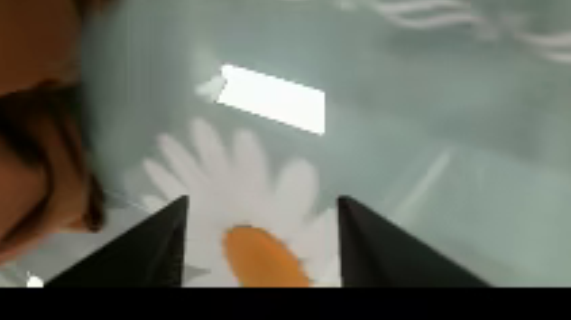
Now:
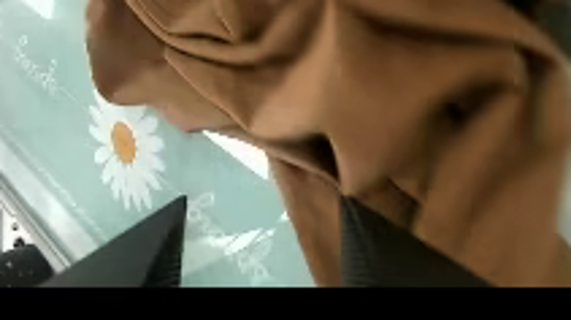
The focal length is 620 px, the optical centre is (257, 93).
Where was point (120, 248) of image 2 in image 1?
on the gripper
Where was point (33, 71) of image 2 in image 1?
out of view
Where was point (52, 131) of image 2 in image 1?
out of view
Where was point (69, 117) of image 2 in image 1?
out of view
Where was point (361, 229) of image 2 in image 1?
on the gripper
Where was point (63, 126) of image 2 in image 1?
out of view
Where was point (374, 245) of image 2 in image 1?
on the gripper
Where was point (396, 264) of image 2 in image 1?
on the gripper
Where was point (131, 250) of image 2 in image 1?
on the gripper
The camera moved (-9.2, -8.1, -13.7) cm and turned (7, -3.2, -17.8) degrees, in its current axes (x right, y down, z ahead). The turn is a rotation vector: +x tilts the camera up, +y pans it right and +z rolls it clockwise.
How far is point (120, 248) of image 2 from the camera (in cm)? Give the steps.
In image 1: it moves with the camera, so can't triangulate
Estimated depth ~ 15.1 cm
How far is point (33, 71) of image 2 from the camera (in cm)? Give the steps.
In image 1: out of view, so can't triangulate
Estimated depth ~ 67.4 cm
